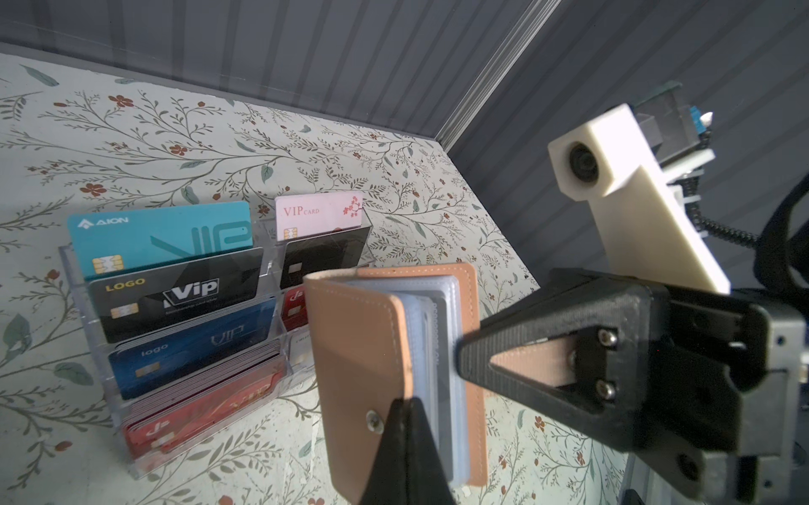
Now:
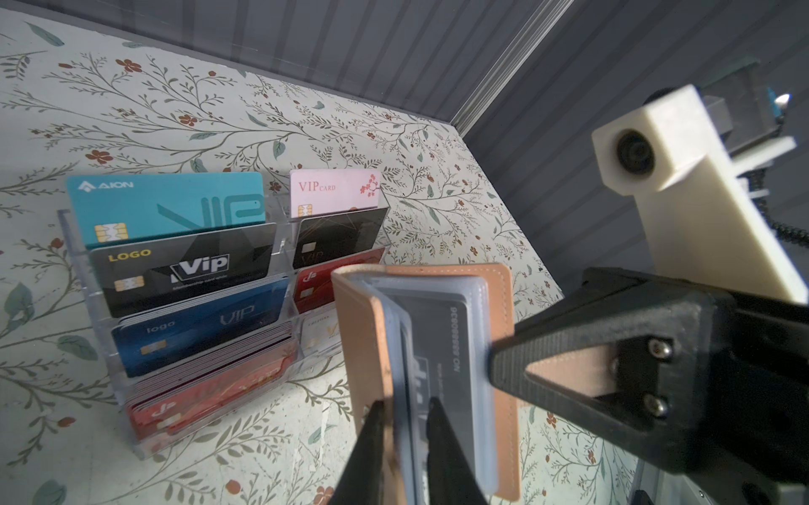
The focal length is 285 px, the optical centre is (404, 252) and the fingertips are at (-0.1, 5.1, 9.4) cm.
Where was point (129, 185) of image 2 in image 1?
[124, 220]
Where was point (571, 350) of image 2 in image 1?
[532, 343]
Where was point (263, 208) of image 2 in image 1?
[251, 234]
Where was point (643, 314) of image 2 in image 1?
[591, 307]
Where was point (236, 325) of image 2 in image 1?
[226, 345]
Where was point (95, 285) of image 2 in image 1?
[92, 314]
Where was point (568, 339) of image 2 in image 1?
[527, 332]
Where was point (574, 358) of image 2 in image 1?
[535, 351]
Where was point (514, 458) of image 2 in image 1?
[482, 445]
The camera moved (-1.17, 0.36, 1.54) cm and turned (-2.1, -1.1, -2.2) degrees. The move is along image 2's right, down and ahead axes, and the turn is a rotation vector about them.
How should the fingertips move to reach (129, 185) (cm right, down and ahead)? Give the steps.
Match in image 1: (124, 220)
Lens distortion: small, but non-square pixels can throw off triangulation
Estimated depth ≈ 14.2 cm
Right of the camera ≈ -13.8 cm
Down from the camera ≈ -3.1 cm
Offset = (right, down, depth) - fingertips = (-13.8, -3.1, 14.2) - (-0.1, 5.1, 9.4) = (-13.7, -8.2, 4.8) cm
Would the fingertips close on that exact spot? no
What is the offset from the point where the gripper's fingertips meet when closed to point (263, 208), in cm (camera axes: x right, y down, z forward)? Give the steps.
Match in image 1: (251, 234)
Lens distortion: small, but non-square pixels can throw off triangulation
Estimated depth ≈ 19.5 cm
Right of the camera = (x - centre x) · depth / focal length = (263 - 404) · 19.5 / 285 = -9.6 cm
Down from the camera = (y - centre y) · depth / focal length = (208 - 252) · 19.5 / 285 = -3.0 cm
Offset = (right, down, depth) - fingertips = (-9.6, -3.0, 19.5) - (-0.1, 5.1, 9.4) = (-9.5, -8.1, 10.1) cm
Would the fingertips close on that exact spot? no
